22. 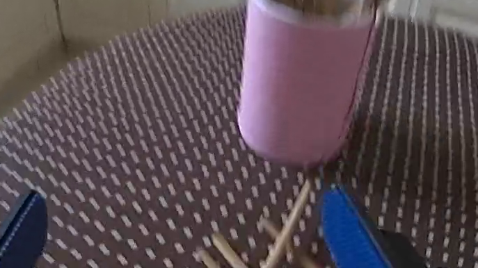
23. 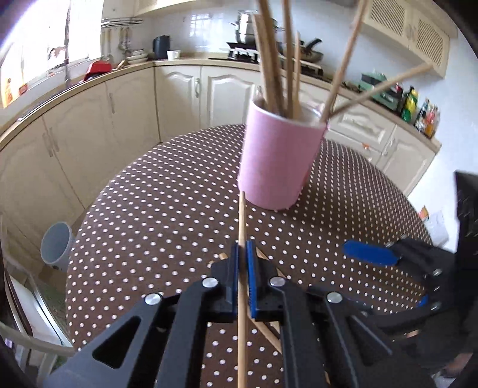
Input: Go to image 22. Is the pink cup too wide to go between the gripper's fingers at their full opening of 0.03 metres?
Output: Yes
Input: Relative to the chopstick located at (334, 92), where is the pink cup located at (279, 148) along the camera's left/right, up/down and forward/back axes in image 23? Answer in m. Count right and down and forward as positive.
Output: [-0.048, 0.050, 0.029]
